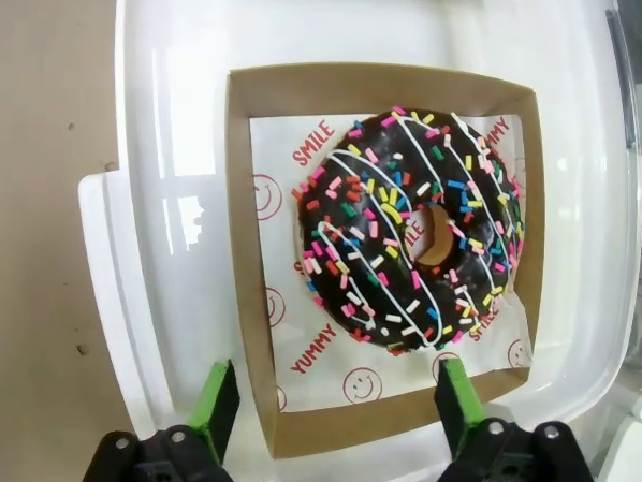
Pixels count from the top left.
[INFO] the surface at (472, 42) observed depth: 15.8 centimeters.
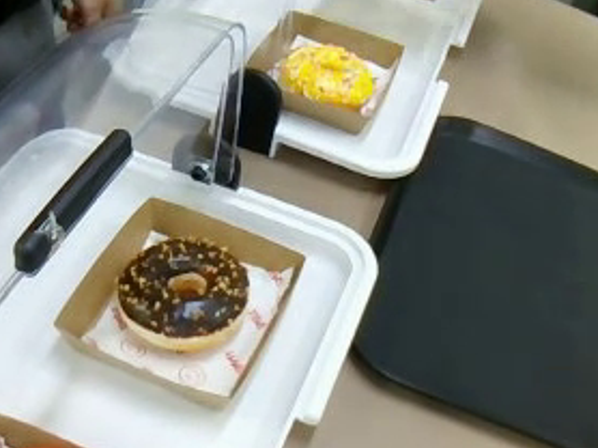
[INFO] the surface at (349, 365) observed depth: 54.8 centimeters.
